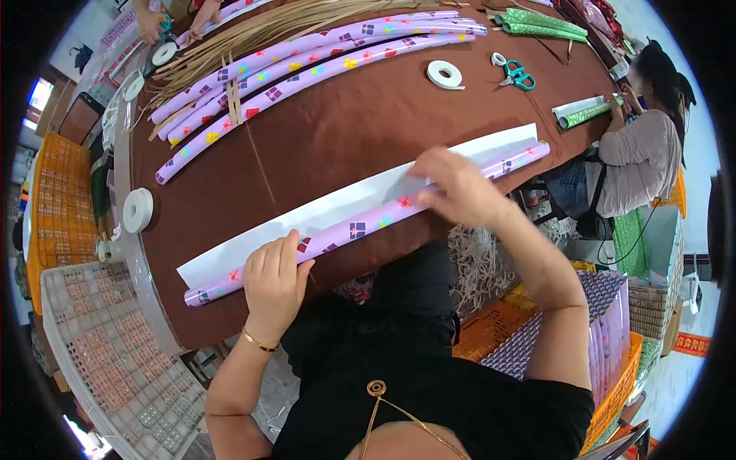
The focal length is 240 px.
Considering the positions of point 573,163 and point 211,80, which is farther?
point 573,163

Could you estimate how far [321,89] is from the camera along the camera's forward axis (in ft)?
1.096

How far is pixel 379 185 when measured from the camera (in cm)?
32.0

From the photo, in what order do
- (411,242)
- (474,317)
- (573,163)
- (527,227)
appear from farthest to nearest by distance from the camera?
(474,317)
(573,163)
(411,242)
(527,227)

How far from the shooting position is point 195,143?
28.8 cm

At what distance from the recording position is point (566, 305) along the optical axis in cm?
22.9

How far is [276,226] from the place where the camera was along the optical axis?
316 millimetres

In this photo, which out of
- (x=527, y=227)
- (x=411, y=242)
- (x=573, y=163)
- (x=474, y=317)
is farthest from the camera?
(x=474, y=317)

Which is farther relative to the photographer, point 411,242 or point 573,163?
point 573,163

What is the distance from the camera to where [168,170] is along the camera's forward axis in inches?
11.16

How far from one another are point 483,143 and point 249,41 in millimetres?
488

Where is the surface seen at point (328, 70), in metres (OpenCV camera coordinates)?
(-0.063, -0.257, 0.314)

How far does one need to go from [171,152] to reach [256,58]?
238mm

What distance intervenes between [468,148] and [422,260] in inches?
11.42

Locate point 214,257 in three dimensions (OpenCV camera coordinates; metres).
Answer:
(-0.229, 0.043, 0.294)

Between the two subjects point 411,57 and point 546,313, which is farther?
point 411,57

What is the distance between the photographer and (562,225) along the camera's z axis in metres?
1.156

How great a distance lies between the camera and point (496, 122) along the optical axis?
356mm

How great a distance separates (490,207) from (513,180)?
0.514 ft

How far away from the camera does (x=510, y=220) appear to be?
25.4 cm

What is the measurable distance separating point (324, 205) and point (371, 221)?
0.071 m

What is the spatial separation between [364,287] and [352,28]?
0.562 meters

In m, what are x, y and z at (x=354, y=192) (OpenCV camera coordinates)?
(-0.018, -0.051, 0.323)
